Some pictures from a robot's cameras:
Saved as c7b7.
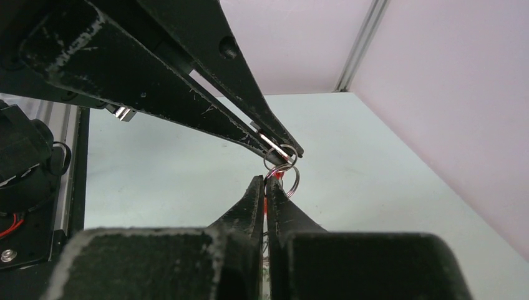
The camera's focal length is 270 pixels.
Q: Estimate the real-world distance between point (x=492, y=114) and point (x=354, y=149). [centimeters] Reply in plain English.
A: ~26.7 centimetres
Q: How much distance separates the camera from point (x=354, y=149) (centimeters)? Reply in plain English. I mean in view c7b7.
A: Point (x=354, y=149) sits about 62.8 centimetres away.
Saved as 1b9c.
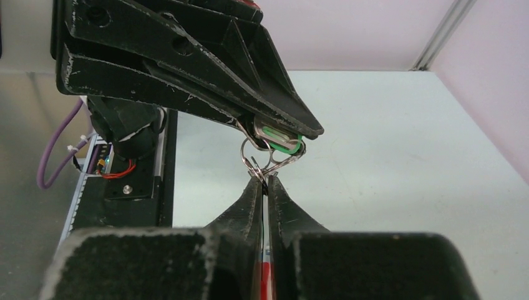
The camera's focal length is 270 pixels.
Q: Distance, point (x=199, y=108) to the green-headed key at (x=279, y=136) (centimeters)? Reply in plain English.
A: My estimate is 4.5 centimetres.
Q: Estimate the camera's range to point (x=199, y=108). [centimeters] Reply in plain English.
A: I'd estimate 14.2 centimetres.
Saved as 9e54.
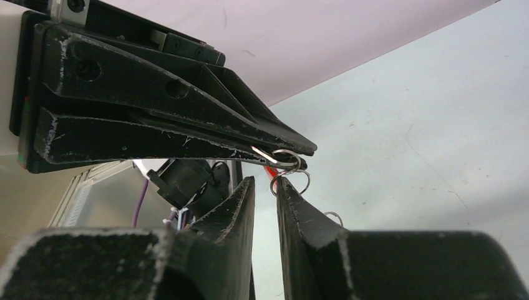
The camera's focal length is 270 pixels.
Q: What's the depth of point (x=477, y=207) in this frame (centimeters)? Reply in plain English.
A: I'd estimate 33.9 centimetres.
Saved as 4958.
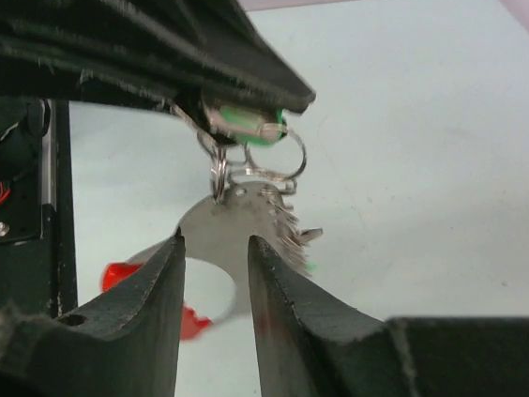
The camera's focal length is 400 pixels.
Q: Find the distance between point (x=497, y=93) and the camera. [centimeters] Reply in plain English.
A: Estimated at 59.6 centimetres.
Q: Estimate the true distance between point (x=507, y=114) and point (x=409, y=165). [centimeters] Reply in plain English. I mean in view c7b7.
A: Straight line: 20.1 centimetres.
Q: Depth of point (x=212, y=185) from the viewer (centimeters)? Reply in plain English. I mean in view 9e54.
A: About 49.7 centimetres from the camera.
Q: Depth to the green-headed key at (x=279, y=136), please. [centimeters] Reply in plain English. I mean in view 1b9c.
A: Depth: 13.9 centimetres.
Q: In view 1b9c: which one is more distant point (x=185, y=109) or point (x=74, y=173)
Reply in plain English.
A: Point (x=74, y=173) is more distant.
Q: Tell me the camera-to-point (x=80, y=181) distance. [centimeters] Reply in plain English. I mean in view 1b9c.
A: About 43.8 centimetres.
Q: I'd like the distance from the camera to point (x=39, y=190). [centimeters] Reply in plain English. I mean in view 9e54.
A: Around 85.0 centimetres.
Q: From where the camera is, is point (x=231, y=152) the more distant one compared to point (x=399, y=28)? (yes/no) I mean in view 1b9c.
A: No.
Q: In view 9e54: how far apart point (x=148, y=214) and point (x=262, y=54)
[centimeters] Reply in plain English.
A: Straight line: 45.8 centimetres.
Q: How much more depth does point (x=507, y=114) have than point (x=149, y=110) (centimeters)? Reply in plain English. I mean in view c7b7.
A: About 40.4 centimetres.
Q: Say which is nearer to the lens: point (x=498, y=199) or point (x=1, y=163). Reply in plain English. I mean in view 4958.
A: Going with point (x=1, y=163).
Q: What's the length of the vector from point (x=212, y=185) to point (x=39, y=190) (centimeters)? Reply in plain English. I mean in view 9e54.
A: Close to 72.5 centimetres.
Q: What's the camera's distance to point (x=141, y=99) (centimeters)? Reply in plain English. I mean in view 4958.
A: Maybe 12.3 centimetres.
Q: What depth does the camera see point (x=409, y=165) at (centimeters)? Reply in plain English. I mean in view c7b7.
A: Its depth is about 62.4 centimetres.
